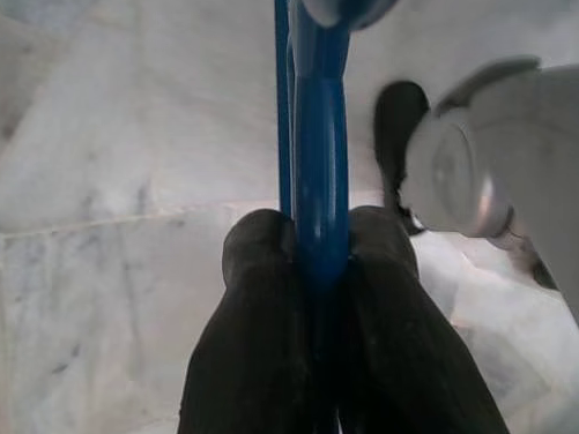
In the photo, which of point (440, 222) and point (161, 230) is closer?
point (440, 222)

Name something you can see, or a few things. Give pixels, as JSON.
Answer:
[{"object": "blue hanger", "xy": [317, 158]}]

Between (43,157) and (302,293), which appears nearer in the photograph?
(302,293)

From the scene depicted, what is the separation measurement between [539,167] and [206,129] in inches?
18.38

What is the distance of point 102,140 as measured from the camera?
23.80 inches

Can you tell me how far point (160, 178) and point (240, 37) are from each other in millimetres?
211

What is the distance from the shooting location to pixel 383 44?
57.4 cm

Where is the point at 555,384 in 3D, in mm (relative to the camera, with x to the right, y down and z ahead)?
(390, 247, 682)

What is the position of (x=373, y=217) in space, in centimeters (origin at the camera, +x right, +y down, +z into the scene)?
(1.7, 0.0, 9.3)

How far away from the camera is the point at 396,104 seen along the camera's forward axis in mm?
572

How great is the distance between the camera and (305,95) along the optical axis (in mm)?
73

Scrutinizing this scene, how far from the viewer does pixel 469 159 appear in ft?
0.89

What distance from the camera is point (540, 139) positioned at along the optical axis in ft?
0.65

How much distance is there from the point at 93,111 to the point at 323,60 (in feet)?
1.97

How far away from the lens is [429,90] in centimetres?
58.7

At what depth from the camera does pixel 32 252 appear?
62.0 centimetres

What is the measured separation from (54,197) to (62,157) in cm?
5.6

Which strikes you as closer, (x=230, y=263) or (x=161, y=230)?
(x=230, y=263)
